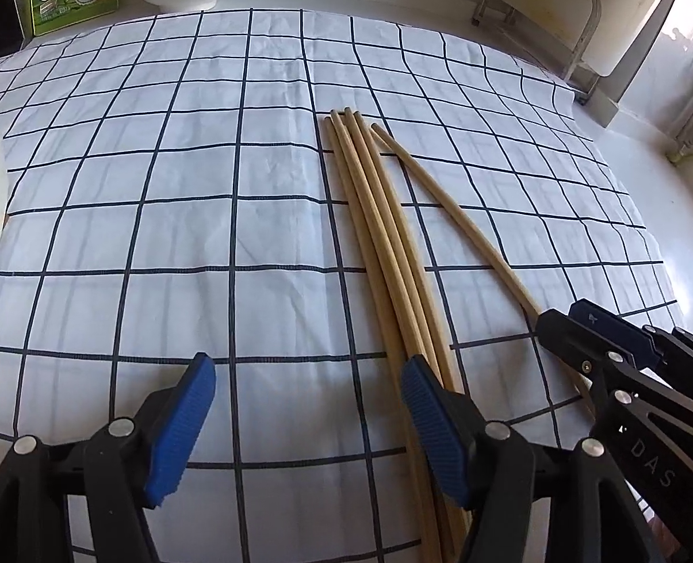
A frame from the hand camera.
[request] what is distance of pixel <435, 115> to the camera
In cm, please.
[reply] approx. 23.8 cm
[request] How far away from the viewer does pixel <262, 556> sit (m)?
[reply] approx. 0.090 m
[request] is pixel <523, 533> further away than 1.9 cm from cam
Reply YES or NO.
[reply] YES
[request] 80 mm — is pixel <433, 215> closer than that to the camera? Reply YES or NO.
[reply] NO
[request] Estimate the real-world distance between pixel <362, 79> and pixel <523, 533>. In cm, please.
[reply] approx. 28.2 cm
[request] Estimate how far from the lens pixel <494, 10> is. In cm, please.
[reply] approx. 42.8 cm
